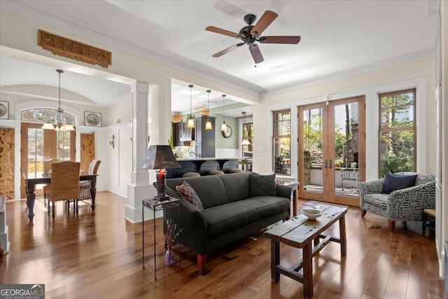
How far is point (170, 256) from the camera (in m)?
2.367
